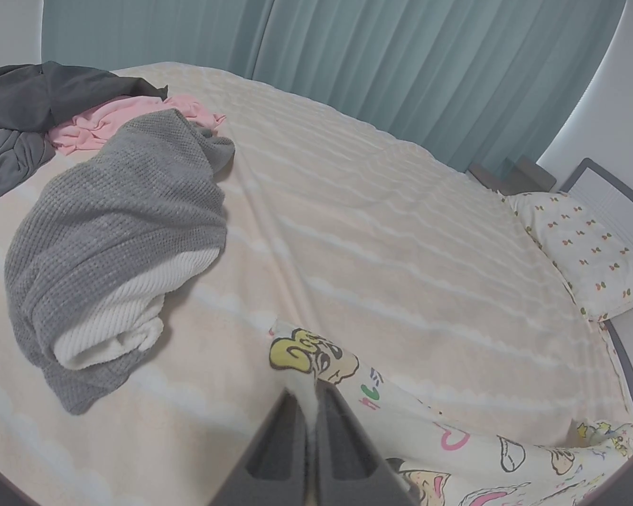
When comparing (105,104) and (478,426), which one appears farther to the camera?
(105,104)

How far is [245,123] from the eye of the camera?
0.478 m

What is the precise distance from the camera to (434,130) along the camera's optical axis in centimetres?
119.2

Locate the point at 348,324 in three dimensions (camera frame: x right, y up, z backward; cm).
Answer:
(2.8, -6.3, -21.1)

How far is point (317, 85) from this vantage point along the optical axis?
1086 mm

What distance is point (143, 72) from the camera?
596 mm

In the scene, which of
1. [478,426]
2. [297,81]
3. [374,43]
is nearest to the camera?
[478,426]

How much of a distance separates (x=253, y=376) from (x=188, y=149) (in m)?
0.203

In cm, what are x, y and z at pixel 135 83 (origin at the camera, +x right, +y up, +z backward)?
(-28.2, 26.9, -28.3)

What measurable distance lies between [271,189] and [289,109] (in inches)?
19.85

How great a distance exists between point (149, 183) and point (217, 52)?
4.311 feet

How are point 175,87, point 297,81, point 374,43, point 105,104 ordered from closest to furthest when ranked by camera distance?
point 105,104
point 175,87
point 374,43
point 297,81

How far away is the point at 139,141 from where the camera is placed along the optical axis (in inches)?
6.48

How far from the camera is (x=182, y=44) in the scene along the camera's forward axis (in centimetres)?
93.1

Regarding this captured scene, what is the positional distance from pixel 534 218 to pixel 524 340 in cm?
78.3

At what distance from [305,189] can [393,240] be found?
147 mm

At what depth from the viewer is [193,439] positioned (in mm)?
113

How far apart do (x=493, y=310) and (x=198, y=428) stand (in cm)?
38.4

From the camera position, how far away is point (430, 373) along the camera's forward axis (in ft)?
0.660

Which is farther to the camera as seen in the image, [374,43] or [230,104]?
[374,43]

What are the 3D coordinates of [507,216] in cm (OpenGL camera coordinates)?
(72.1, 14.0, -78.3)

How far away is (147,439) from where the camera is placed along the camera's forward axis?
0.103 meters

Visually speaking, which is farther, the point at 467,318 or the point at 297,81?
the point at 297,81
